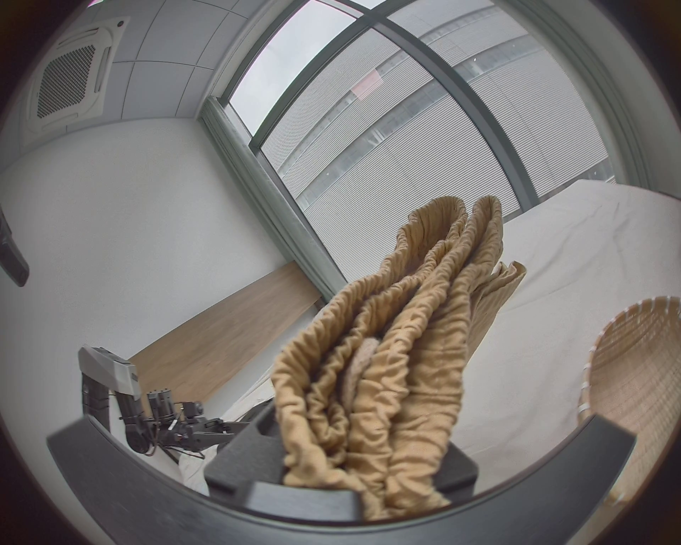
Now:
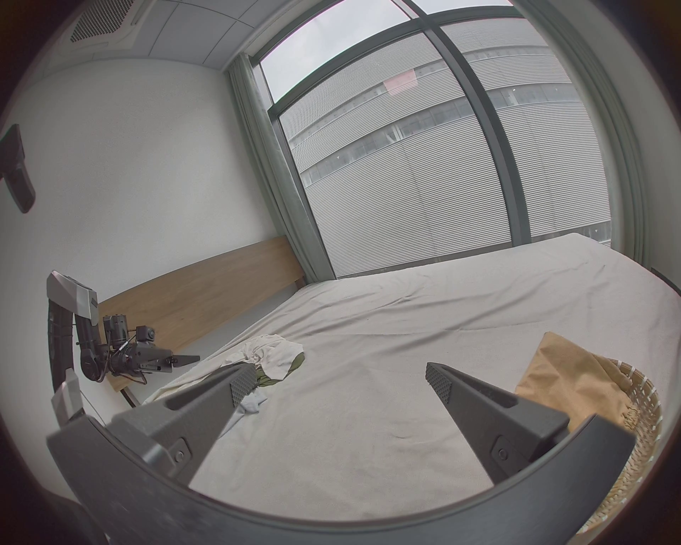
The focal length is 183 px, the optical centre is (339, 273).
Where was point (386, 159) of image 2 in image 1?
[374, 162]
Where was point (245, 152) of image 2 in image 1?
[237, 190]
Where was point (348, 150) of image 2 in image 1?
[335, 165]
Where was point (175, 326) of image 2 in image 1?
[202, 372]
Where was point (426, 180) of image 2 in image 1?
[419, 171]
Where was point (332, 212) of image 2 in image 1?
[335, 227]
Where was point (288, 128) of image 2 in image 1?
[273, 158]
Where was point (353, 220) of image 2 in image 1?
[357, 230]
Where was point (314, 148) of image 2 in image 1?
[303, 171]
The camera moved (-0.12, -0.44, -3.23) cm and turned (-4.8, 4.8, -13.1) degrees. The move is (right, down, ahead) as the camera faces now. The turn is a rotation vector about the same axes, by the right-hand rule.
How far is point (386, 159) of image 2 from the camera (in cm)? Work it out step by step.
In image 1: (374, 162)
Lens distortion: too large to triangulate
Depth ≈ 107.5 cm
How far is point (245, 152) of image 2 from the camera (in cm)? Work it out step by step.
In image 1: (237, 190)
Lens distortion: too large to triangulate
Depth ≈ 135.4 cm
